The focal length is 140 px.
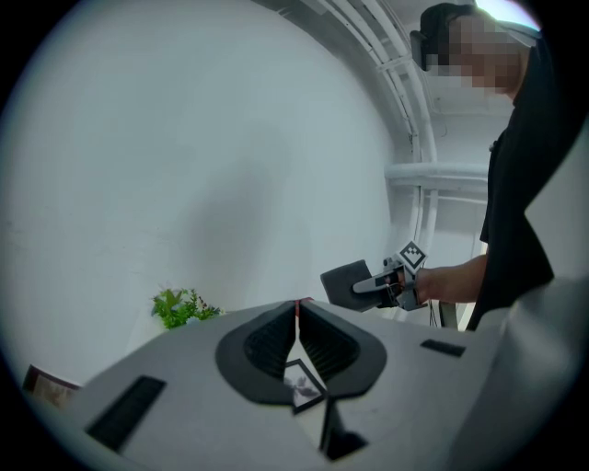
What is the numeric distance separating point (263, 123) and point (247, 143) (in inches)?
4.95

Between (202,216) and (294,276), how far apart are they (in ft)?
1.659

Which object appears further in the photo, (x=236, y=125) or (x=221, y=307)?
(x=221, y=307)

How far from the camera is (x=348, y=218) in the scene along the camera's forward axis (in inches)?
36.45

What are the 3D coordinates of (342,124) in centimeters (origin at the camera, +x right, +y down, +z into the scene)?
(32.5, -74.6, 77.0)

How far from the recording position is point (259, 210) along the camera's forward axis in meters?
0.540

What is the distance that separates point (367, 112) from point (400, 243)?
4.835 ft

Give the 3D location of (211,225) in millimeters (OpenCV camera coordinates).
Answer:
(-290, -31, 441)

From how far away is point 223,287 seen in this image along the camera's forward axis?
0.492 m

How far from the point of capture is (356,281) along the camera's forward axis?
1.023 ft

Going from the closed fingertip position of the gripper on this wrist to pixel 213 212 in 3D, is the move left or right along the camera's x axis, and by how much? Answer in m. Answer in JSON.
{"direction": "left", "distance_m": 0.288}

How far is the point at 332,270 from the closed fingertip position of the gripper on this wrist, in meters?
0.244

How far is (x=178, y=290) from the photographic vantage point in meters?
0.323

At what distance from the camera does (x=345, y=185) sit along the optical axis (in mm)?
857

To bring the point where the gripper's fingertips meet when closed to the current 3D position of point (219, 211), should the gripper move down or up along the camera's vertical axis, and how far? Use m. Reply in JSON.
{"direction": "up", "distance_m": 0.136}

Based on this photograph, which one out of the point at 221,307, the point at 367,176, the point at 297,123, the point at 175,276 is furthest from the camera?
the point at 367,176

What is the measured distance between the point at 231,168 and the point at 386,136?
5.894 feet

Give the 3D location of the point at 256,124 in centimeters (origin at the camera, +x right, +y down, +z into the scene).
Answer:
(-15.3, -44.0, 46.0)

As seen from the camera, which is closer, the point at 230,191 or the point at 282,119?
the point at 230,191

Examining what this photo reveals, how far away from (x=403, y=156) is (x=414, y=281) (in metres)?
1.953

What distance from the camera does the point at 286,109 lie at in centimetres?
52.2

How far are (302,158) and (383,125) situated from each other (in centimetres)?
143.6

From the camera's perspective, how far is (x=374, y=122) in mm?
1048

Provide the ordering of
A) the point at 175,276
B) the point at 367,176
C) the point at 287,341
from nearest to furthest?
the point at 287,341, the point at 175,276, the point at 367,176

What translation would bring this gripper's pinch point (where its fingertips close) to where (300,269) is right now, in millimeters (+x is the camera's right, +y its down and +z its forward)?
(22, 128, 609)

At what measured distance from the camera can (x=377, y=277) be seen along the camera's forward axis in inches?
11.06

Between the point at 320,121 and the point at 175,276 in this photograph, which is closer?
the point at 175,276
